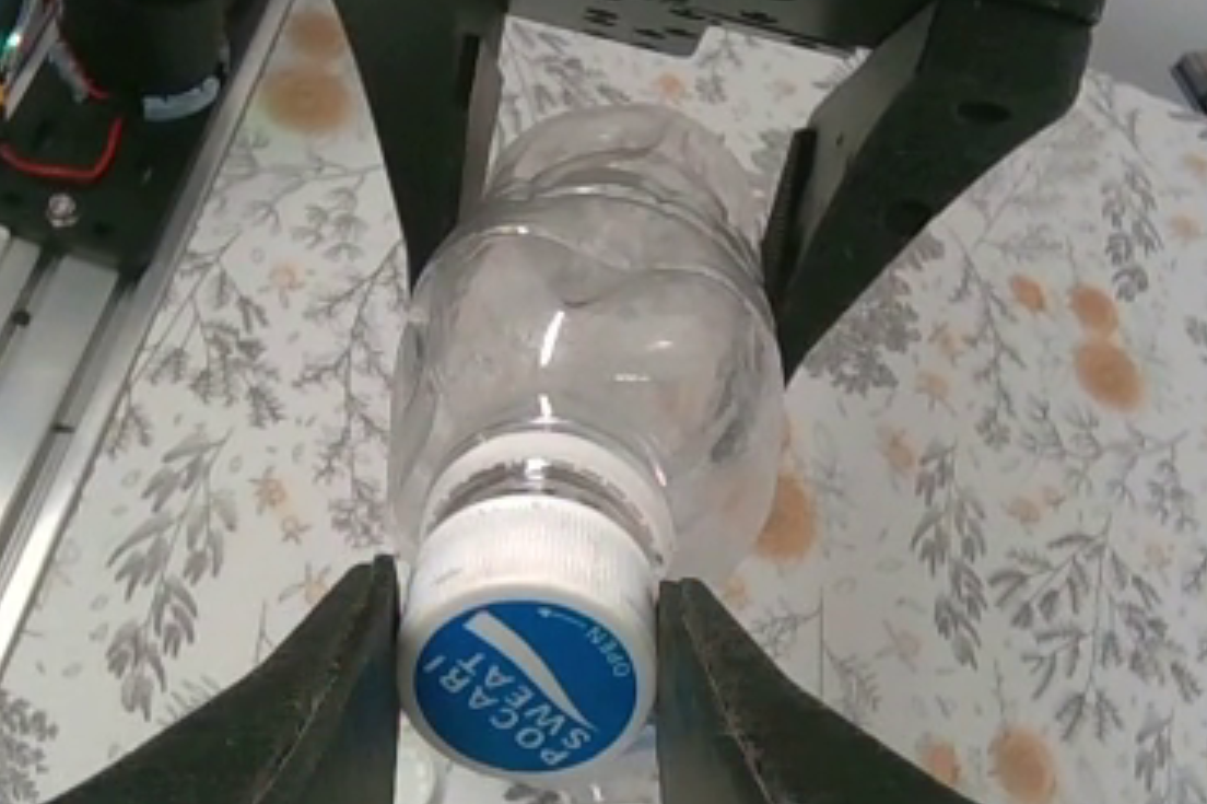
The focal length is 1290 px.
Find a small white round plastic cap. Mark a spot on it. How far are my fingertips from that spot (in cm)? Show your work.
Where the fingertips would meet: at (532, 607), depth ≈ 14.9 cm
Small white round plastic cap: at (529, 608), depth ≈ 13.4 cm
Ahead = object depth − fingertip depth = 13.4 − 14.9 = -1.5 cm
Right of the fingertips ≈ 0.0 cm
Down from the fingertips ≈ -0.2 cm
Distance = √(ahead² + right² + down²) = √((-1.5)² + 0.0² + (-0.2)²) = 1.5 cm
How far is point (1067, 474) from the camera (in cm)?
59.4
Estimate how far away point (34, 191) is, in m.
0.490
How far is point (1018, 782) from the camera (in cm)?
50.5
